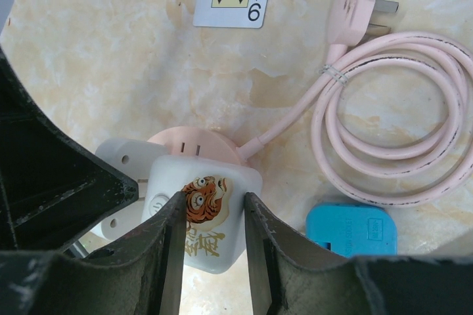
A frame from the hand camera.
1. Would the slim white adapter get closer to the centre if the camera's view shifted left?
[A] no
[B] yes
B
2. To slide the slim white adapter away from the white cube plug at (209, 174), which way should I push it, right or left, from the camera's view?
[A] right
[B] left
B
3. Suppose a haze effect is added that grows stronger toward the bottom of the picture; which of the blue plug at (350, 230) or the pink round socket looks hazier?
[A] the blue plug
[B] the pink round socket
A
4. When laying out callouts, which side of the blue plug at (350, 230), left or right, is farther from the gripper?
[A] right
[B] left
A
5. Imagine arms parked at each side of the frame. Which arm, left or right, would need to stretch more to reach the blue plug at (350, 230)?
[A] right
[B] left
B
